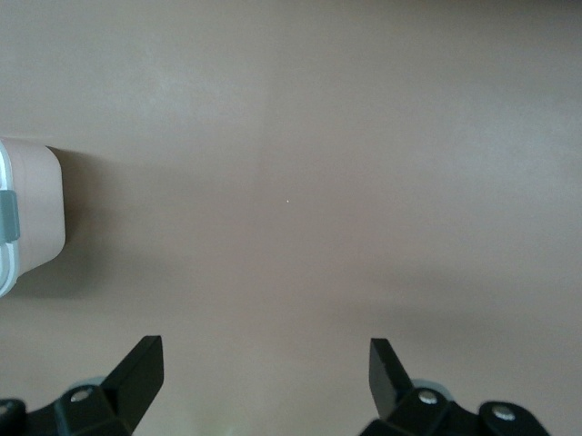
- gripper-frame offset to the lid: left 33 centimeters, up 5 centimeters and forward 26 centimeters
